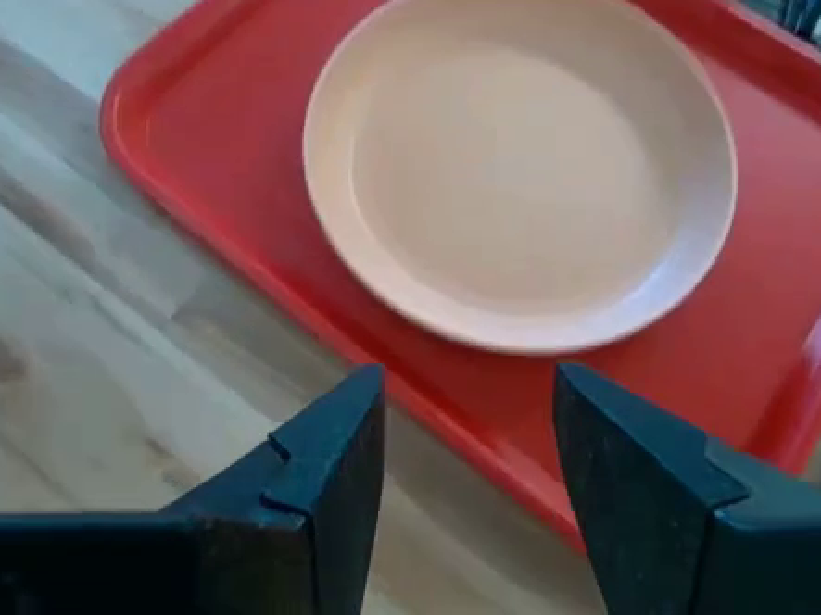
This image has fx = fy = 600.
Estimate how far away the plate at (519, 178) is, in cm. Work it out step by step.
Real size ≈ 25.3 cm
Edges: (304, 162), (736, 162)
Apparent size = 736 - 304 = 432 px
Distance = focal length × real size / apparent size = 600 × 25.3 / 432 = 35.1 cm
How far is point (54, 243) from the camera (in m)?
0.359
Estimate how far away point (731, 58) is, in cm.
41.6
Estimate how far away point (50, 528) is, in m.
0.034
